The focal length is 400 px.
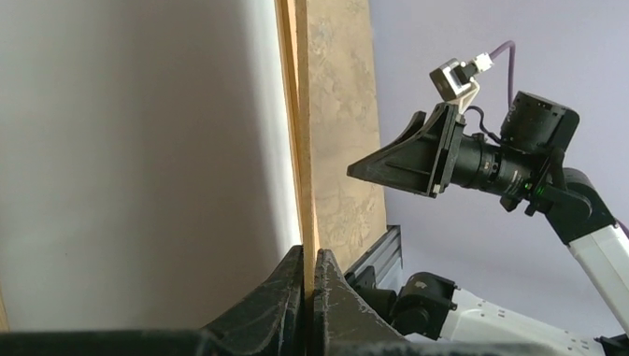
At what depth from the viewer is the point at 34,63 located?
0.22 metres

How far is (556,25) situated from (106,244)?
763 mm

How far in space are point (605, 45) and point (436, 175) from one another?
1.573 ft

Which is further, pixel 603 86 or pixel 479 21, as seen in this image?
pixel 479 21

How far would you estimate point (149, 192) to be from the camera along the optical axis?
28.5cm

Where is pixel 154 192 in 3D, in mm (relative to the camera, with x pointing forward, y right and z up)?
(289, -113, -10)

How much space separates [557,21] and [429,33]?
0.22 metres

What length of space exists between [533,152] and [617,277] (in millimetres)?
167

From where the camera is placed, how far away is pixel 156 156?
292mm

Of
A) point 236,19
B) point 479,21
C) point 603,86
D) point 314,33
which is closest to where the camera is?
point 236,19

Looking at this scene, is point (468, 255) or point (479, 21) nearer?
point (479, 21)

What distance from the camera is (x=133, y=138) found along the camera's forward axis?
0.28m

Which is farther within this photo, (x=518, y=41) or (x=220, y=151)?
(x=518, y=41)

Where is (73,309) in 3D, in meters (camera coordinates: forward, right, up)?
(0.233, -0.138, -0.075)

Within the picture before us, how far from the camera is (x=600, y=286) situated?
0.43 metres

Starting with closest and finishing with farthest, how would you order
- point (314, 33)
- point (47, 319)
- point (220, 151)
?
point (47, 319)
point (220, 151)
point (314, 33)

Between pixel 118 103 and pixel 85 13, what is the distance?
5.4cm

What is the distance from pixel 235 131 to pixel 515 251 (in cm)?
64.0

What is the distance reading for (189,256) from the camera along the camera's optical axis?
316 millimetres

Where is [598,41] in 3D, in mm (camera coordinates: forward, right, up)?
(657, 483, 232)

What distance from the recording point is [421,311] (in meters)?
0.52

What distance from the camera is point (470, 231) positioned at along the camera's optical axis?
2.632 ft

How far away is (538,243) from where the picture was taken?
2.442 ft
